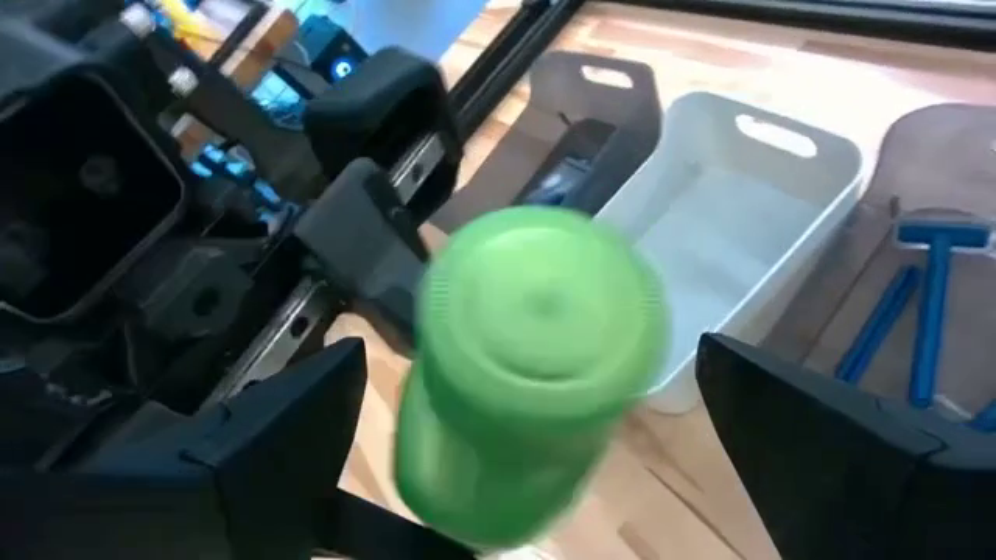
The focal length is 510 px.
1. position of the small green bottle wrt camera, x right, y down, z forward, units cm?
(0.4, 0.5, 4.7)
